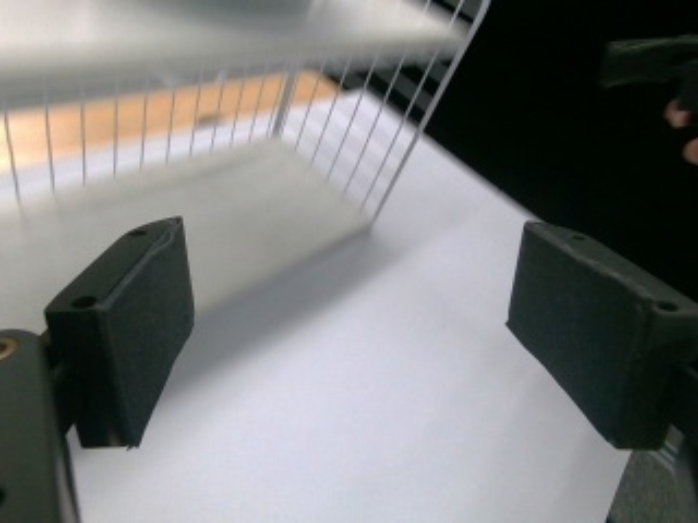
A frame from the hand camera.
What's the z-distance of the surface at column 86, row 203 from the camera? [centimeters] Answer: 36.0 cm or so.
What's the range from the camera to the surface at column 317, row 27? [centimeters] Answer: Roughly 26.4 cm.
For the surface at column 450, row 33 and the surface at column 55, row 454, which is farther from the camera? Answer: Probably the surface at column 450, row 33.
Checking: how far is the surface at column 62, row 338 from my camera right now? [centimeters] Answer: Approximately 6.8 cm.
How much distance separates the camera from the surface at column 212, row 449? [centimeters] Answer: 28.2 cm or so.
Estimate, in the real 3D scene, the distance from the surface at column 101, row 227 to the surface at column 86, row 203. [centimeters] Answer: That's roughly 2.9 cm.
